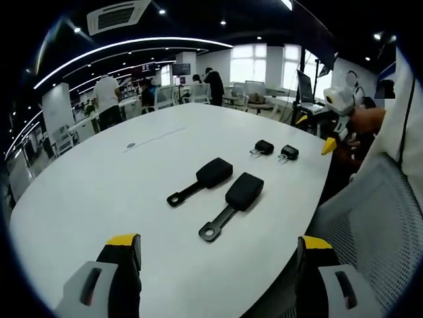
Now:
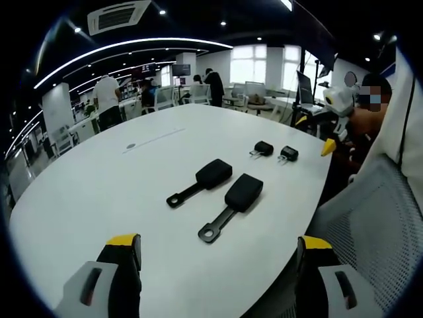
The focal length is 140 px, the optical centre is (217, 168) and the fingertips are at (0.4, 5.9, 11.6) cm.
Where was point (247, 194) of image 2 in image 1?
[247, 193]
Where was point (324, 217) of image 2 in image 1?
[325, 216]
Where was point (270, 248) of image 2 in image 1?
[271, 248]
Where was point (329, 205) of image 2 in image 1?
[329, 203]
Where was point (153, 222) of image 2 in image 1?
[156, 220]
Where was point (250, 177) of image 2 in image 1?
[251, 176]
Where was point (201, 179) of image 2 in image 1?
[202, 178]
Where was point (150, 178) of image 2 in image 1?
[151, 177]
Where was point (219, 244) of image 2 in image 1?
[220, 243]
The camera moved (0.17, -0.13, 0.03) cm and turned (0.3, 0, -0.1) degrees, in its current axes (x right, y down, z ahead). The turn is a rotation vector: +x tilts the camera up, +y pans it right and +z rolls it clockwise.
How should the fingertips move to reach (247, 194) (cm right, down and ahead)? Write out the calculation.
Same point in image 1: (247, 193)
Lens distortion: small
Without the rotation = (247, 193) rotated by (-0.3, 0, 0.1) degrees = (247, 194)
Parallax in x = 247 − 247 = 0 px, too small to triangulate
Depth by eye ≈ 24.5 cm
Right of the camera = (x − centre x) × depth / focal length = (247 − 217) × 24.5 / 140 = 5.2 cm
Down from the camera = (y − centre y) × depth / focal length = (194 − 168) × 24.5 / 140 = 4.5 cm
Offset = (right, down, depth) − fingertips = (5.2, 4.5, 24.5) − (0.4, 5.9, 11.6) = (4.8, -1.4, 12.9) cm
Would the fingertips close on that exact spot? no
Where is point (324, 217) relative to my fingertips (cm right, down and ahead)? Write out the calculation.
Same point in image 1: (325, 216)
Lens distortion: too large to triangulate
Depth by eye ≈ 20.4 cm
Right of the camera ≈ 21.1 cm
Down from the camera ≈ 9.6 cm
Offset = (right, down, depth) − fingertips = (21.1, 9.6, 20.4) − (0.4, 5.9, 11.6) = (20.7, 3.7, 8.8) cm
Would the fingertips close on that exact spot? no
